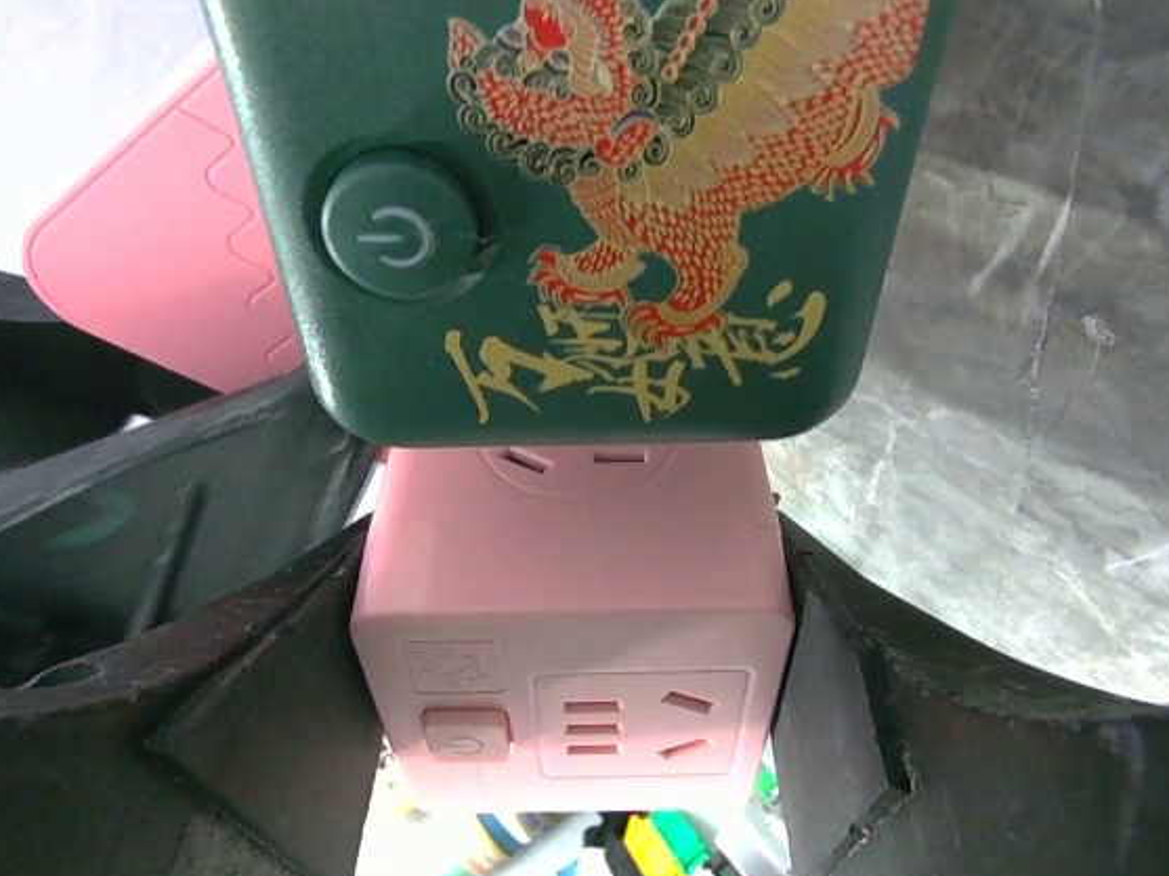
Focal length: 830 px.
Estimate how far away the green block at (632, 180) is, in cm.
7.0
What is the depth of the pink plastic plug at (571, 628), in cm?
10.6
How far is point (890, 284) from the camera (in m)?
0.161
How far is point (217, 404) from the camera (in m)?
0.131
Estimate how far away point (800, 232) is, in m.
0.071
